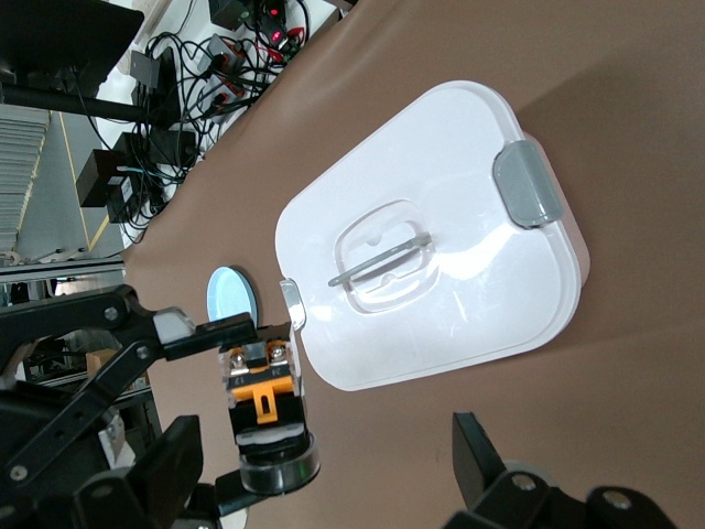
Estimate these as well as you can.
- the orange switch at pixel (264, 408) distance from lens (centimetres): 16.9
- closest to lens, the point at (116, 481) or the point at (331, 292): point at (116, 481)
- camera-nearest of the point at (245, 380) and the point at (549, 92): point at (245, 380)
